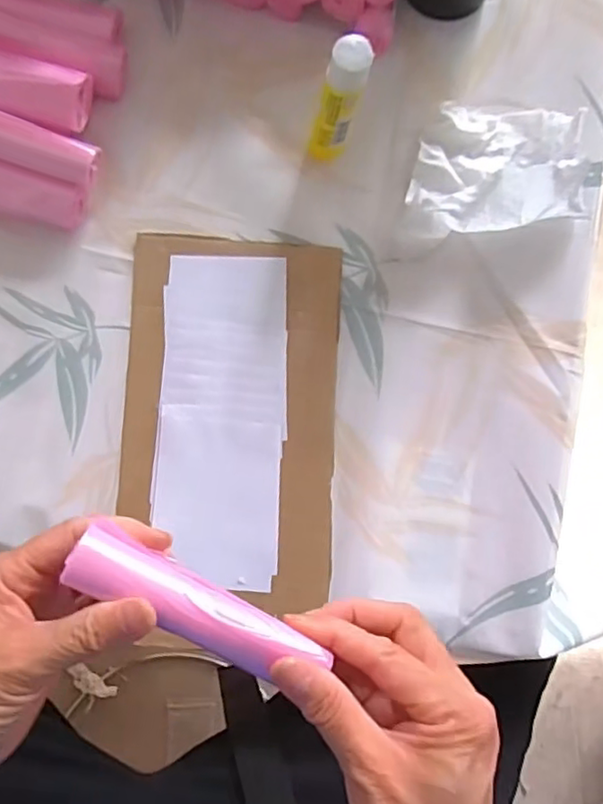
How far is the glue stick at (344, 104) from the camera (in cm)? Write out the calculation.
Endpoints: (358, 33), (321, 161)
Actual span ≈ 8.5 cm
Span in pixels = √((358 − 321)² + (161 − 33)²) = 133 px
Focal length ≈ 630 px
Depth = focal length × actual span / span in pixels = 630 × 8.5 / 133 = 40.3 cm
